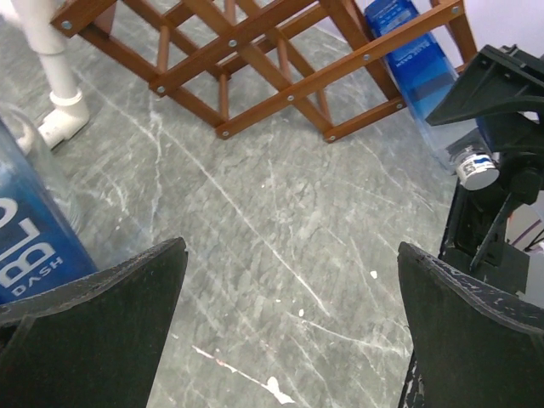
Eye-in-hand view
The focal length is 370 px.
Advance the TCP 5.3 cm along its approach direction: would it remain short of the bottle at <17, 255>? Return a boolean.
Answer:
False
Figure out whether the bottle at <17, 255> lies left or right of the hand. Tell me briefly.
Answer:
With respect to the fingers, the bottle at <17, 255> is located on the left.
